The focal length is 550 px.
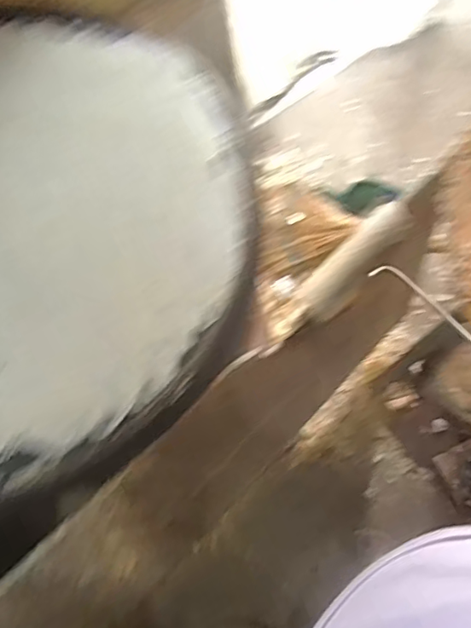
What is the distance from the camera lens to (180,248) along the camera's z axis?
62.7 centimetres

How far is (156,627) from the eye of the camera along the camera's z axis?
114.6 cm

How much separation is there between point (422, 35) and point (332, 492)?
4.045 ft

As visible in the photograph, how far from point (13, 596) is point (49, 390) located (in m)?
0.27

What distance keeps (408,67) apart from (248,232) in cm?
116.3

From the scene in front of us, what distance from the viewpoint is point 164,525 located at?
94.5cm

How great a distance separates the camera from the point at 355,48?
1.59 meters

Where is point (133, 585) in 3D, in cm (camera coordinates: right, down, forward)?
(-16.4, 44.1, 89.3)

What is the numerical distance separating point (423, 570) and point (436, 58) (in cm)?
151.2

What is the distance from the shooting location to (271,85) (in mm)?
1502

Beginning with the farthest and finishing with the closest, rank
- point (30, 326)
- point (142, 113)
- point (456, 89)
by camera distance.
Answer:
point (456, 89) > point (142, 113) > point (30, 326)

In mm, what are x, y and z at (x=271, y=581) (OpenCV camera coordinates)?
(80, 583, 1176)

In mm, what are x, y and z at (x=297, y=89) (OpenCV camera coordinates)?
(172, -613, 1533)

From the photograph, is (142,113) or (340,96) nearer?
(142,113)

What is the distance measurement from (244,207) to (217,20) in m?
0.66

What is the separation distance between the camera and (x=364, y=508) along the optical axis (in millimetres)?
1189

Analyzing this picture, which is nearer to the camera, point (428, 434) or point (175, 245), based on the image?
point (175, 245)

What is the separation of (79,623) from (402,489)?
0.67 meters

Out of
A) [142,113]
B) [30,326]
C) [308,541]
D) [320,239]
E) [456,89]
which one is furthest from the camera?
[456,89]

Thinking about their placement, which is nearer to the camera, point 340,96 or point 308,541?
point 308,541

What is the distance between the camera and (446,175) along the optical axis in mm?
695

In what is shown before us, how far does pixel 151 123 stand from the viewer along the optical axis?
2.238ft

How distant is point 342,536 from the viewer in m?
1.18
